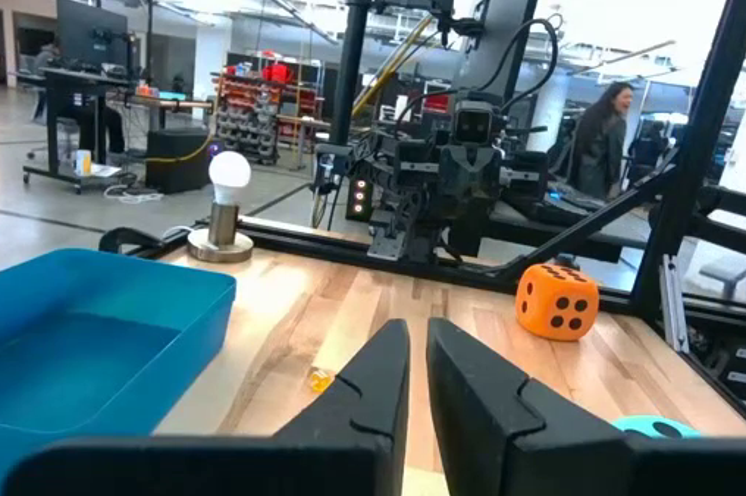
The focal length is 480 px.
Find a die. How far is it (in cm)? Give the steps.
Pixel: (558, 294)
Edges: (518, 294), (597, 311)
Size in pixels = √((597 − 518)² + (311 − 294)²) = 81 px
Real size ≈ 10.0 cm
Distance from the camera = focal length × real size ÷ size in pixels = 480 × 10.0 ÷ 81 = 59.3 cm
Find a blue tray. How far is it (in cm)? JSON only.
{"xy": [56, 352], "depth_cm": 41.0}
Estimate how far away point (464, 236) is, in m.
1.07
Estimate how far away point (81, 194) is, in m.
3.71
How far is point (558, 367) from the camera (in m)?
0.54
